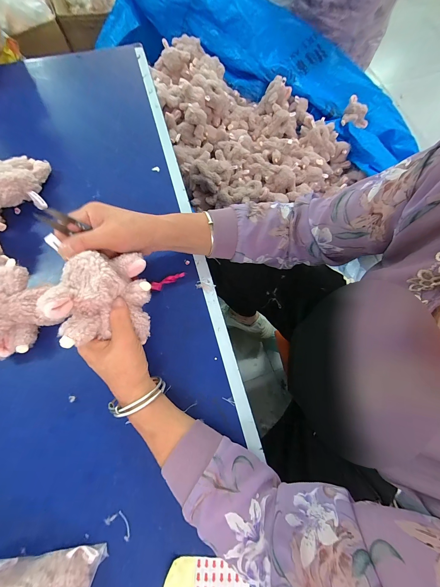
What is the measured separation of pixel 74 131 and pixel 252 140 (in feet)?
2.343

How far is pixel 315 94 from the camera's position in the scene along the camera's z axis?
952 millimetres

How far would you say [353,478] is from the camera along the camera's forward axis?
0.406m

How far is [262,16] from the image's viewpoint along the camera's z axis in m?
0.889

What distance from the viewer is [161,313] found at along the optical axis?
36.6cm

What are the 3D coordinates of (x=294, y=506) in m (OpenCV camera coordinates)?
(0.075, 0.214, 0.238)

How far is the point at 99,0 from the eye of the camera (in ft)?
3.292

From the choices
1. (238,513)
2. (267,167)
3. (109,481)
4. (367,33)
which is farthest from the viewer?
(367,33)

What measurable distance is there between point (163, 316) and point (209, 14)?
123.2cm

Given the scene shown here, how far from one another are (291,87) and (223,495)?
129.4 centimetres

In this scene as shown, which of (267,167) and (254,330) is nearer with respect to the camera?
(254,330)

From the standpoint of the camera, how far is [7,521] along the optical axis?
0.288 m

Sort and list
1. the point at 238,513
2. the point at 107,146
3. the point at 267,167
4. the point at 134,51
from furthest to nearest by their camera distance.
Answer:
the point at 267,167 → the point at 134,51 → the point at 107,146 → the point at 238,513

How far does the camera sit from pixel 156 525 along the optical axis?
0.292 meters

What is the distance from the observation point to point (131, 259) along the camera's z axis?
0.943 ft

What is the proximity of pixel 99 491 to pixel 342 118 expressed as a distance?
1338 millimetres

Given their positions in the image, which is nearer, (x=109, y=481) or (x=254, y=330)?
(x=109, y=481)

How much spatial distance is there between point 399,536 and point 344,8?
1482 millimetres

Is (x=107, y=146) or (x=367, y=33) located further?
(x=367, y=33)

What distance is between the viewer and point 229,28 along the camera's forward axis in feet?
3.008

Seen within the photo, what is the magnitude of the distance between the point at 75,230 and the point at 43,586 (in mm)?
378

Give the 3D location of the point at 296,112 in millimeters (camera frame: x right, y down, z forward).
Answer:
(313, -737, 964)

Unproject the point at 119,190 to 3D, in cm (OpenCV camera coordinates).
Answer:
(-18.9, -19.3, 44.6)
